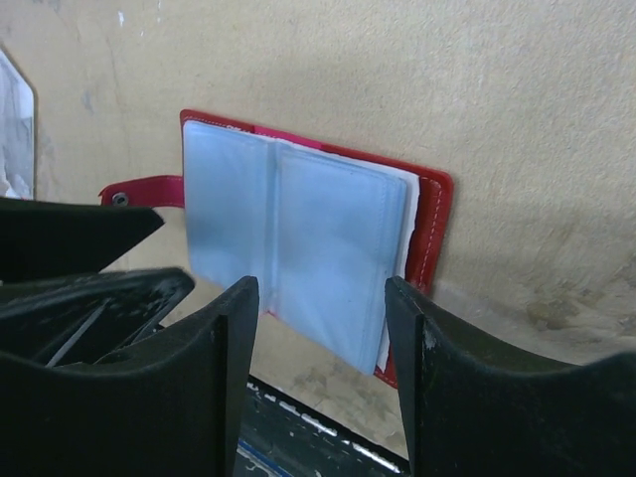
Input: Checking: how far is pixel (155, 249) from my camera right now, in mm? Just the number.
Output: 295
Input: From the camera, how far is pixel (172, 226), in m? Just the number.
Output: 0.269
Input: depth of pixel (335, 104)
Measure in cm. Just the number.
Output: 16.1
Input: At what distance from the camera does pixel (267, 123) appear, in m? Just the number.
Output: 0.187
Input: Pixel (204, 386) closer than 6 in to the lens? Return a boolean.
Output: true
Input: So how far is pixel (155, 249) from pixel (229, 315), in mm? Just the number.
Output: 219
